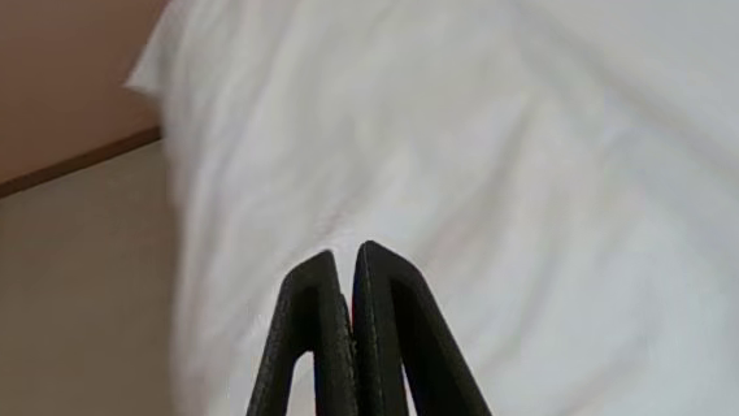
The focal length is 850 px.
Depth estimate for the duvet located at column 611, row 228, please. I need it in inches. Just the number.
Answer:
24.3
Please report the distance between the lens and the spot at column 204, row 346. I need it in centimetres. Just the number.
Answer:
68.7
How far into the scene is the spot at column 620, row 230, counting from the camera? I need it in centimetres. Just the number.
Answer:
61.2
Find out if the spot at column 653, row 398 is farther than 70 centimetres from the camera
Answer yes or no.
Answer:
no
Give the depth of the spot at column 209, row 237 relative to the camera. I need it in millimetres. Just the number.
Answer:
816
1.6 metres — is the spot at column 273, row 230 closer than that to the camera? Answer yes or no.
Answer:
yes
